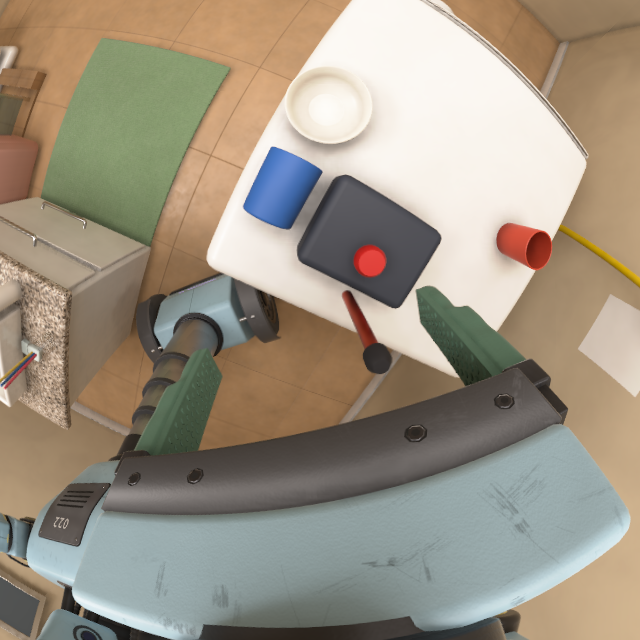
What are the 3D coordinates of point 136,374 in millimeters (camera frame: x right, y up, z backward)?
(-1076, -320, -1519)

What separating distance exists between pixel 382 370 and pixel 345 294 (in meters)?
0.17

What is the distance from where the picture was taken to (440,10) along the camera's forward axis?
0.29 meters

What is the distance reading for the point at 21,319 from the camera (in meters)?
0.60

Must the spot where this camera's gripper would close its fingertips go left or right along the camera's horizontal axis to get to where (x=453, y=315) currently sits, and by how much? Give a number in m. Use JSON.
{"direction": "right", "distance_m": 0.056}

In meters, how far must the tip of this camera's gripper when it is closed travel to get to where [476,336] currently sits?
0.08

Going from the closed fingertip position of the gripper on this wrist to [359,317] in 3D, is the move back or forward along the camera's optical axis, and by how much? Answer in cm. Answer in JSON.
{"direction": "forward", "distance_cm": 19.2}

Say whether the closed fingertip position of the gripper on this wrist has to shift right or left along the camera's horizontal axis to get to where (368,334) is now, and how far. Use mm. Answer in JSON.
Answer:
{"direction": "right", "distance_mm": 53}

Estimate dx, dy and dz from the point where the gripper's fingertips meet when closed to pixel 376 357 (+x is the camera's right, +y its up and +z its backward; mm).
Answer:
(54, -26, -113)

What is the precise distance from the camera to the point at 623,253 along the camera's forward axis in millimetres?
552

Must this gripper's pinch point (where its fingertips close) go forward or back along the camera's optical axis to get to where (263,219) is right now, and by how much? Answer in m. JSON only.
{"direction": "forward", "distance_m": 0.215}

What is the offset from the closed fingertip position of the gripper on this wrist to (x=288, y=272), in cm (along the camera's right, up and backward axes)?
(-4.7, 8.5, -32.6)

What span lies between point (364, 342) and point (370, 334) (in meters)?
0.01

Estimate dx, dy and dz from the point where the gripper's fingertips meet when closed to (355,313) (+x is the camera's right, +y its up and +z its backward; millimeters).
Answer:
(46, 16, -203)

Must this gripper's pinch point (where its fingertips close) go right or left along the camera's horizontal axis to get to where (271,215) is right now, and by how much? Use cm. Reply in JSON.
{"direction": "left", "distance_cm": 5.8}

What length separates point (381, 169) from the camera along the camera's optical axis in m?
0.42

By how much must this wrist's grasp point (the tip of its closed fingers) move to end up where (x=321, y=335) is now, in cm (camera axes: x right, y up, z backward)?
(1.1, -7.0, -136.3)

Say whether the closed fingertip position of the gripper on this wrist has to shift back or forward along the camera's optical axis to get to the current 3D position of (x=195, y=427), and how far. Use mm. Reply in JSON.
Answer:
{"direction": "back", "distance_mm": 36}

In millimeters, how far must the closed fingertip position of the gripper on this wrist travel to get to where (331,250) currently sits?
268
